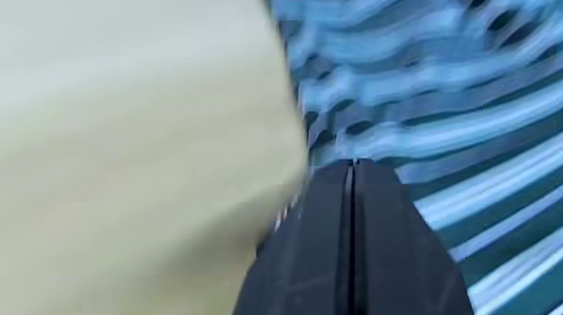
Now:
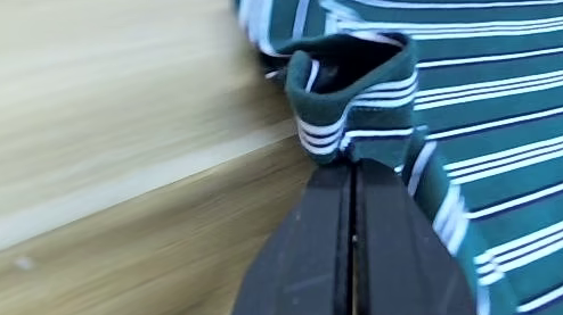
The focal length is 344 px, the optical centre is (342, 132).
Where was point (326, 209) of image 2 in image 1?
on the gripper
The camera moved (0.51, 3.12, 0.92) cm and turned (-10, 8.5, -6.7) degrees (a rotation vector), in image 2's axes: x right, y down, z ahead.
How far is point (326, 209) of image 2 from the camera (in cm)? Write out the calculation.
Match in image 1: it moves with the camera, so can't triangulate
Depth by eye ≈ 7.2 cm
